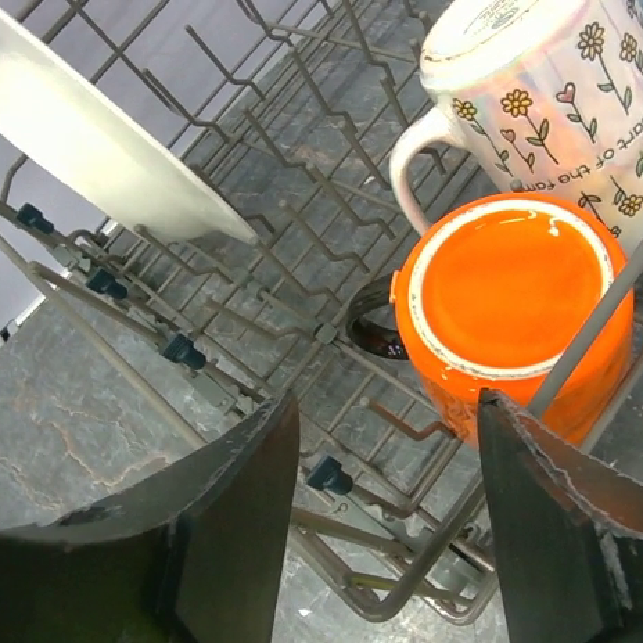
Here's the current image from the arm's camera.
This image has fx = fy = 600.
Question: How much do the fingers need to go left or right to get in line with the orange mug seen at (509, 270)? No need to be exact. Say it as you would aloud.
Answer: Right forty-two millimetres.

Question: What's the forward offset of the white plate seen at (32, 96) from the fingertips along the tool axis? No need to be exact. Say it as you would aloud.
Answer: One hundred fifty-nine millimetres.

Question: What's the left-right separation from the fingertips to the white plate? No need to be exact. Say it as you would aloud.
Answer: Left one hundred fifty-four millimetres.

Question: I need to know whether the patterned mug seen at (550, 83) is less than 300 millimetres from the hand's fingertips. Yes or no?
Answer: Yes.

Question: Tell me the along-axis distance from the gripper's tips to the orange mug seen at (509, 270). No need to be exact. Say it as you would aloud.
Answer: Seventy millimetres.

